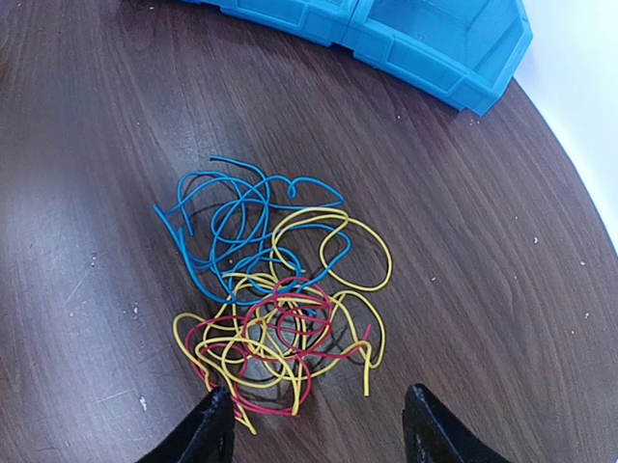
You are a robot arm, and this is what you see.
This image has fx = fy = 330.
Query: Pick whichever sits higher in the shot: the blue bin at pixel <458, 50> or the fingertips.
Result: In the shot, the blue bin at pixel <458, 50> appears higher than the fingertips.
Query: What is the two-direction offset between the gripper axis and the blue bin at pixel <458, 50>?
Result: To center the blue bin at pixel <458, 50> on the tool axis, the gripper moves 18.0 cm to the right and 15.6 cm up.
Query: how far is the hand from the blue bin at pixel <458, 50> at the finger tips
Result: Right now, the blue bin at pixel <458, 50> is 41.9 cm from the gripper tips.
